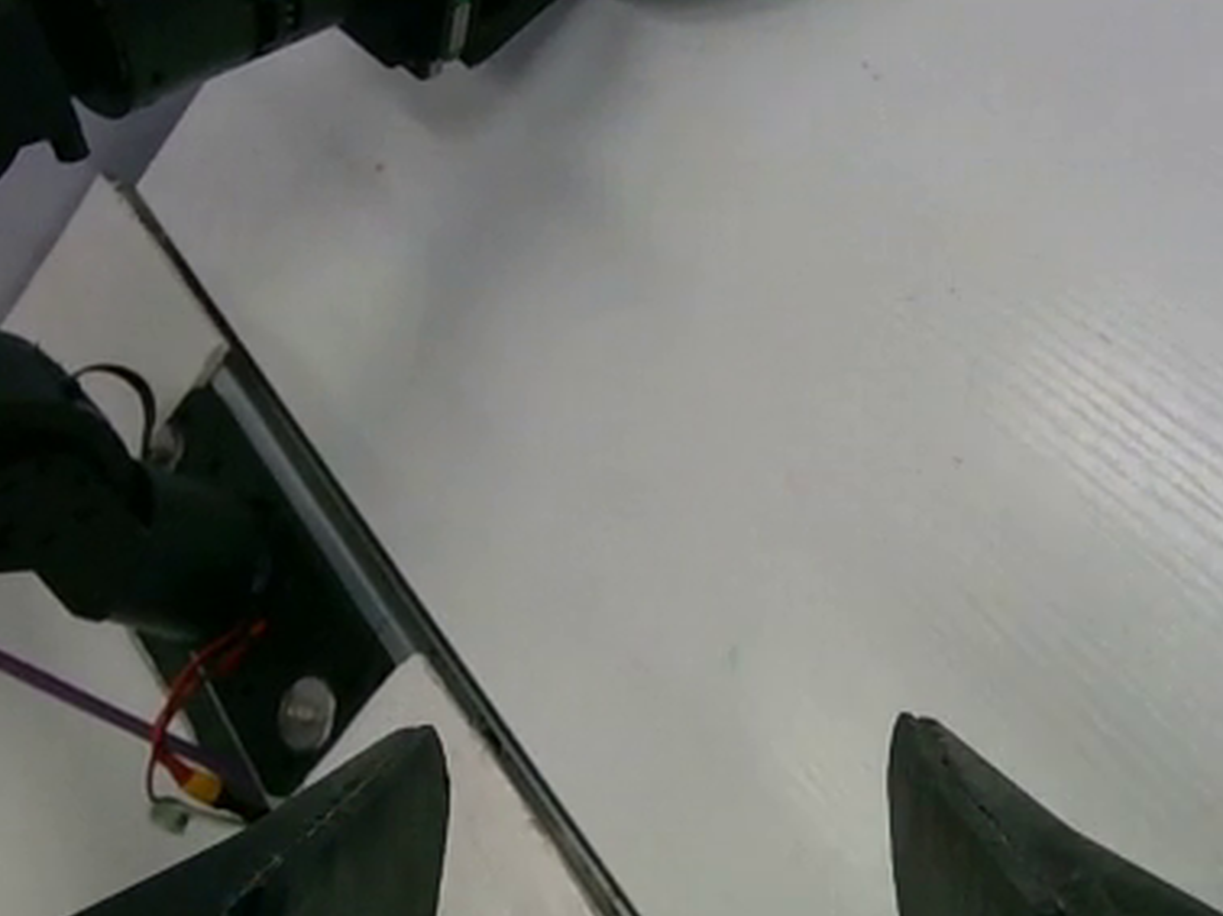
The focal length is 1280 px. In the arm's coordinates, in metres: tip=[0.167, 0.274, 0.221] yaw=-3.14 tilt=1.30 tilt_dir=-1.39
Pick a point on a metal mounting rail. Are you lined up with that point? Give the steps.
Metal mounting rail: at (344, 529)
Spot straight below the gripper: (1145, 910)
Offset right in the picture ≈ -0.285 m
Offset up in the picture ≈ 0.163 m
Picture right, in the arm's axes = (cos(yaw), sin(yaw)) = (cos(-3.14), sin(-3.14)) = (-1.000, -0.002)
Picture up, in the arm's axes = (-sin(yaw), cos(yaw)) = (0.002, -1.000)
Move = offset right * picture right + offset up * picture up = -0.285 * (-1.000, -0.002) + 0.163 * (0.002, -1.000) = (0.285, -0.162) m
Goal = tip + move = (0.167, 0.274) + (0.285, -0.162) = (0.452, 0.112) m
Length of the move = sqrt(0.285^2 + (-0.162)^2) = 0.328 m
Lined up (within 0.02 m)? 0.328 >= 0.02, so no
